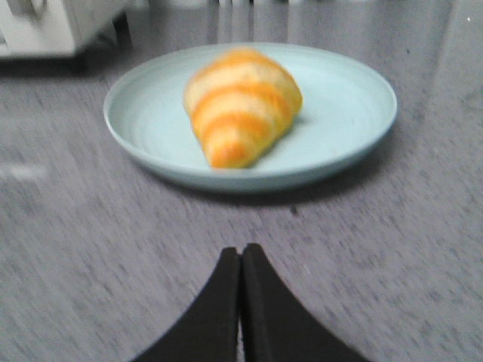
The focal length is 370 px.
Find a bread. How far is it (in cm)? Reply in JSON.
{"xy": [244, 99], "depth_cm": 23.7}
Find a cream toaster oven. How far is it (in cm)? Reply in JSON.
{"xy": [38, 28], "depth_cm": 32.6}
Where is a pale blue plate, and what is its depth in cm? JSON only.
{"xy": [348, 113], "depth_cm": 28.9}
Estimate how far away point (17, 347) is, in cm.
14.9
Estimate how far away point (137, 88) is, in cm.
30.2
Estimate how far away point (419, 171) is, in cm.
23.4
